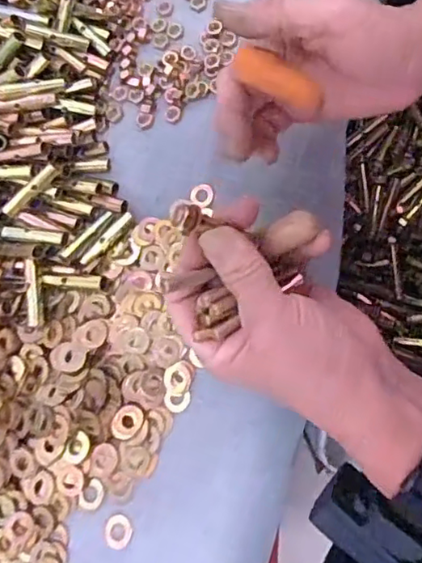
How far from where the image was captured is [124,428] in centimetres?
37.3

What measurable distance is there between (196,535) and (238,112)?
0.771 ft

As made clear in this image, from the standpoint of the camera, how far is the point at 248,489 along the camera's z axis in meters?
0.365

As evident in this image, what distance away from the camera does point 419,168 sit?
47.7 cm

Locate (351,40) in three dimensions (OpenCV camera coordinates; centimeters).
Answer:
(7.0, -12.1, 25.9)

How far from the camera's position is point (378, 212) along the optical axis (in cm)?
48.6

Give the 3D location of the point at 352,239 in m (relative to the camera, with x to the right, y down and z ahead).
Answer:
(0.128, -0.039, 0.497)

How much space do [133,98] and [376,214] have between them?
0.234 metres

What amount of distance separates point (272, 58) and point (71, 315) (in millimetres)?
210

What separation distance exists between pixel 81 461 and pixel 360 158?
1.023 feet

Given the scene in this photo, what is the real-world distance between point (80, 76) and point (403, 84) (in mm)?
234

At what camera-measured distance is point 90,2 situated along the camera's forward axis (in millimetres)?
397

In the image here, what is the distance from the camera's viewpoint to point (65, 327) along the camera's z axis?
1.274ft

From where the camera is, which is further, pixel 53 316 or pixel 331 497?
pixel 53 316

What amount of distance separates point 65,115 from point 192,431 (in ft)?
0.732

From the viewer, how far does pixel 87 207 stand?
39.5cm

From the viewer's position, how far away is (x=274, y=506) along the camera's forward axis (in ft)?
1.205

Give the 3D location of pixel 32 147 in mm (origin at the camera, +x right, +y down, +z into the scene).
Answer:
(-117, -92, 383)

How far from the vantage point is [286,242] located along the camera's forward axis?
301 millimetres
